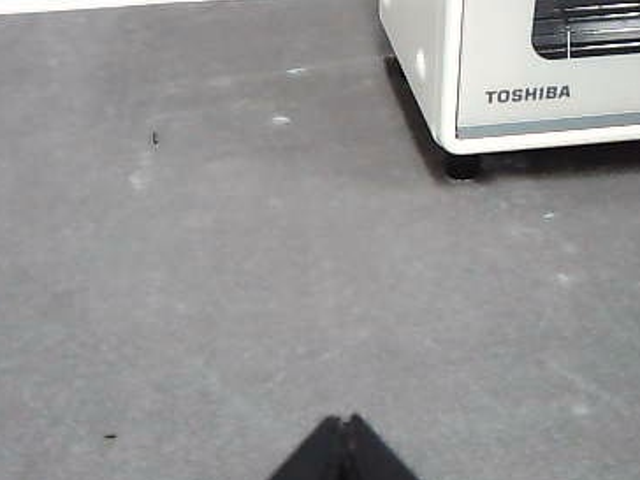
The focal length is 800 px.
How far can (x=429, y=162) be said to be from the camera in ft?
1.44

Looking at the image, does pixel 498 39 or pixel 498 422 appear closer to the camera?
pixel 498 422

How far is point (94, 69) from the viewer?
1.885ft

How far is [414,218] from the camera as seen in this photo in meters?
0.39

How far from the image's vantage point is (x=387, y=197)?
0.41 meters

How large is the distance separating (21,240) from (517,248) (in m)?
0.23

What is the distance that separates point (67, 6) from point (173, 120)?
0.26 m

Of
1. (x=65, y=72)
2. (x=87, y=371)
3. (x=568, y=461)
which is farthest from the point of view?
(x=65, y=72)

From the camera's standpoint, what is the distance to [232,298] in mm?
343

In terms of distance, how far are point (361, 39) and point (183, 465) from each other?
1.351ft

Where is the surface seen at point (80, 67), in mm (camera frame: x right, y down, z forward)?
(-168, -121, 576)

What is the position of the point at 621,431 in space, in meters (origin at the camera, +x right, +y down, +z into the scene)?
(0.103, 0.066, 0.269)

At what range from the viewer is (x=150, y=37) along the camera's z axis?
24.58 inches

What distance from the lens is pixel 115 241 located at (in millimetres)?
384

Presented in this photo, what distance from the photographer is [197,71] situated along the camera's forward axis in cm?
56.3

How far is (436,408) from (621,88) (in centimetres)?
19.5

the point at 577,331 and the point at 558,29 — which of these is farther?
the point at 558,29

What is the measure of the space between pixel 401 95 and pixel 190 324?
248 millimetres

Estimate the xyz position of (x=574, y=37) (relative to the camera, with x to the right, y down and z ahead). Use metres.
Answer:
(0.116, -0.092, 0.368)

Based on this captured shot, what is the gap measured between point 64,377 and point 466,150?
0.696 feet

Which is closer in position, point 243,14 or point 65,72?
point 65,72

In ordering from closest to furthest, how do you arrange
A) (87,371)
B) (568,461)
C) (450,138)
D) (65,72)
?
(568,461) → (87,371) → (450,138) → (65,72)

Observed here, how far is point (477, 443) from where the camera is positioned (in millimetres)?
267
